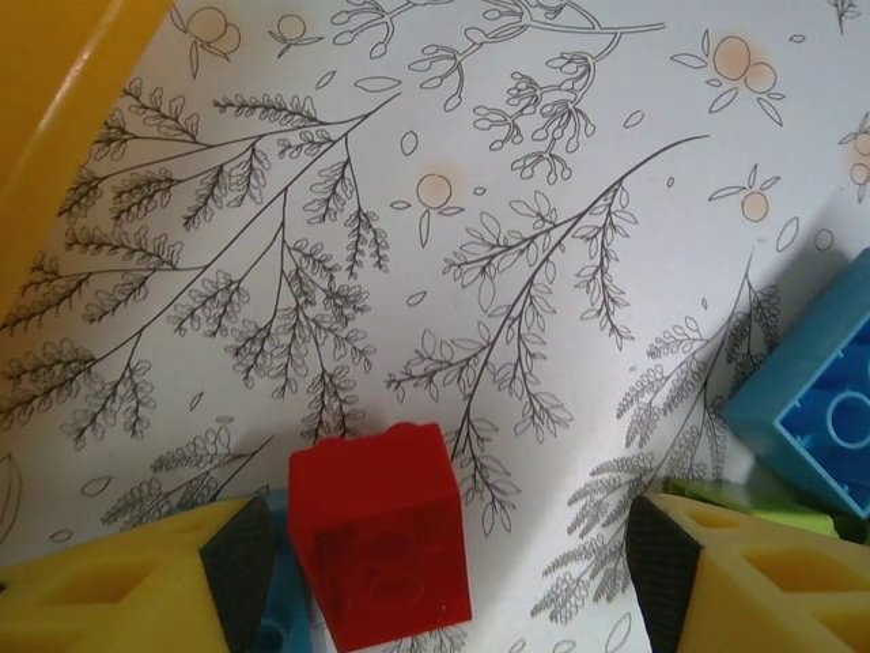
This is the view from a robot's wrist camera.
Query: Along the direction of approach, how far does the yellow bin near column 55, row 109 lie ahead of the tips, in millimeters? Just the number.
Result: 32
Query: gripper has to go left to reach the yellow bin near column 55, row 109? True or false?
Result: True.
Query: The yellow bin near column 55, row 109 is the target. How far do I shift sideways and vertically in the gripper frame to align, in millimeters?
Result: 71 to the left and 66 up
